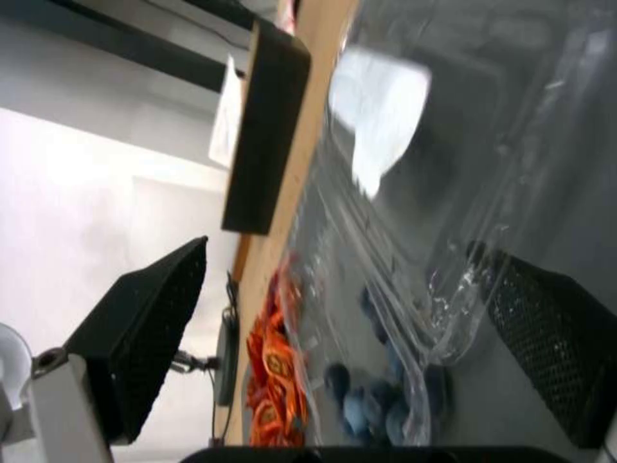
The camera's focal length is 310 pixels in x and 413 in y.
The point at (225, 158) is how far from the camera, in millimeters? About 485 millimeters
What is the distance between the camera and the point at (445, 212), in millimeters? About 166 millimeters
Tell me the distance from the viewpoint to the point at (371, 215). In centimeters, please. About 23.2 centimeters
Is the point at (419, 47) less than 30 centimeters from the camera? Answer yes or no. Yes
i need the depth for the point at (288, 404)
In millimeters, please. About 303 millimeters
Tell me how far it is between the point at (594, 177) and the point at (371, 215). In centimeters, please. About 13.7 centimeters
